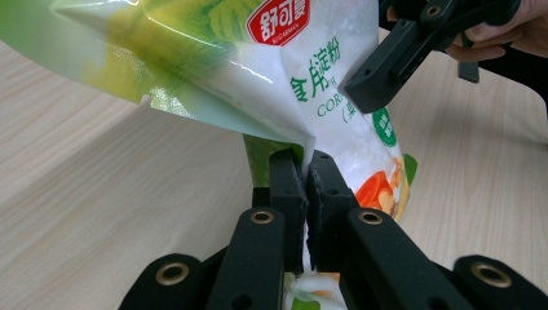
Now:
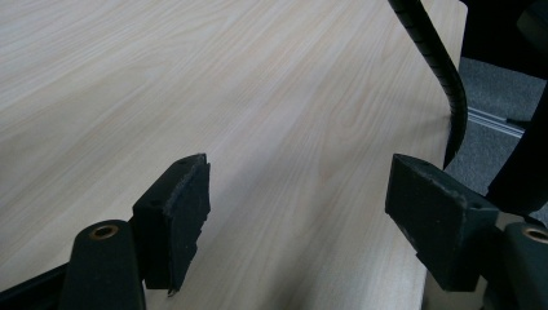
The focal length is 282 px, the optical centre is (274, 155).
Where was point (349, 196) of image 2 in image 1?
out of view
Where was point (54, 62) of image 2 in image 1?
[45, 193]
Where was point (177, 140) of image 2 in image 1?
out of view
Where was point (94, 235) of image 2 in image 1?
on the gripper
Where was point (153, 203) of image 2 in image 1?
on the gripper
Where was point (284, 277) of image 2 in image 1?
out of view
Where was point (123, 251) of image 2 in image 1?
on the gripper
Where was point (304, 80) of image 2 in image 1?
hidden
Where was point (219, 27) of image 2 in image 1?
hidden
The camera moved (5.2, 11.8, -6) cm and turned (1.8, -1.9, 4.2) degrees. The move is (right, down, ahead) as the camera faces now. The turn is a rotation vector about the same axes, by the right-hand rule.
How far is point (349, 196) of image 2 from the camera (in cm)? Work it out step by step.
In image 1: out of view, so can't triangulate
Depth by eye ≈ 17.2 cm
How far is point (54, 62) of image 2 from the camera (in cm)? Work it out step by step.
In image 1: (45, 193)
Lens distortion: small
Without the rotation = (45, 193) rotated by (-1.8, 1.9, -4.2) degrees = (63, 217)
Disparity in y = 217 - 62 = 155 px
Pixels from centre = 217 - 155 = 62 px
Depth = (focal length × move down - pixels from centre × move ahead) / disparity = (282 × 11.8 - 62 × (-6)) / 155 = (3327.6 - (-372)) / 155 = 3699.6 / 155 = 23.9 cm
